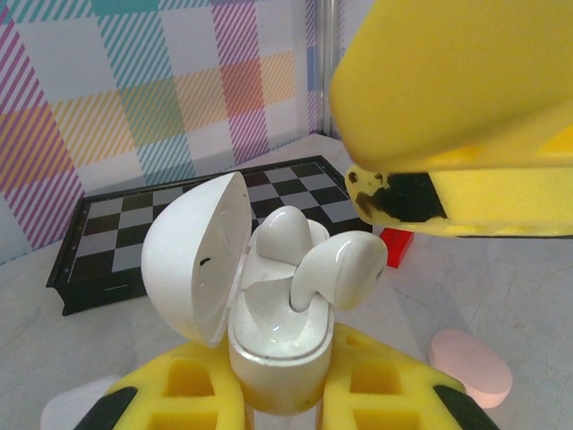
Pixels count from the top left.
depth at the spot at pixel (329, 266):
6.4 centimeters
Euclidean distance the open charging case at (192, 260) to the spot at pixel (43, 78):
48.7 centimeters
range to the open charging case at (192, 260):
5.9 centimeters
